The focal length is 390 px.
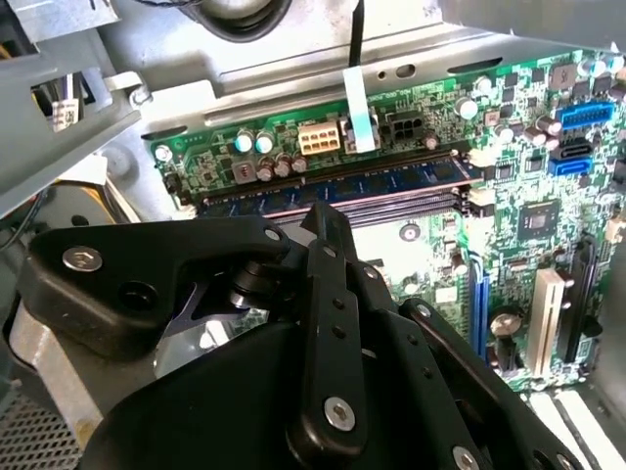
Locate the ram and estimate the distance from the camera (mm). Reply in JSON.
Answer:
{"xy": [333, 187], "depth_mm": 183}

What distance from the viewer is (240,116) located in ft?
0.630

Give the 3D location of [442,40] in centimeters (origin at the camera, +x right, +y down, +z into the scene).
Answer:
(6.1, -9.0, 17.9)

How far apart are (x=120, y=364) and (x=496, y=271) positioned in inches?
8.79

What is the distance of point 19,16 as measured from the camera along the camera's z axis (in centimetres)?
12.6

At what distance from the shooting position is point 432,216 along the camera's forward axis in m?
0.215

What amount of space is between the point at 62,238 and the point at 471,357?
10.0 centimetres

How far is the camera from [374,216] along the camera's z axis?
0.207m

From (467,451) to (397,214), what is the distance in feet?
0.489

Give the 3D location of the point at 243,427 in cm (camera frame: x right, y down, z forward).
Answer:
(-1.1, 3.0, 6.1)

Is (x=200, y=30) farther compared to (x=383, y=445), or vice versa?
(x=200, y=30)

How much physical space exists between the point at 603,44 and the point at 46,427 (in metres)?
0.238

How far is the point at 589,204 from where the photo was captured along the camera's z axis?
211 mm

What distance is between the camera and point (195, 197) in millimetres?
204

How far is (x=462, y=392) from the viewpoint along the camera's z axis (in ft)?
0.321

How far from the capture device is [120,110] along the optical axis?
17.3 centimetres

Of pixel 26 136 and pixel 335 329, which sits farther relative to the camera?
pixel 26 136

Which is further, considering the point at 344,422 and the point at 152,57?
the point at 152,57
